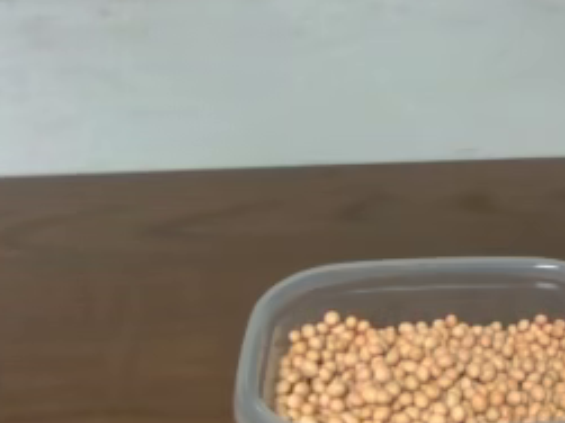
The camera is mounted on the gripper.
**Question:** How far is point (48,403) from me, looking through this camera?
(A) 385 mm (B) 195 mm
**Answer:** A

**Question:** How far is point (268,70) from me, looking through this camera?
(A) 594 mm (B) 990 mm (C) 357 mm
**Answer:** A

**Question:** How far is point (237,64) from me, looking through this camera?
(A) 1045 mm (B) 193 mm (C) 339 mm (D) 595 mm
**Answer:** D

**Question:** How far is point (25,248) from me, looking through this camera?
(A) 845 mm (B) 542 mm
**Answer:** B

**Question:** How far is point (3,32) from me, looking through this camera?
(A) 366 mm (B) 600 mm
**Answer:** B

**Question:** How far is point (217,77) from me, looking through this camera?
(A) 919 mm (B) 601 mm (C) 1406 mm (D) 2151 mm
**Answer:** B

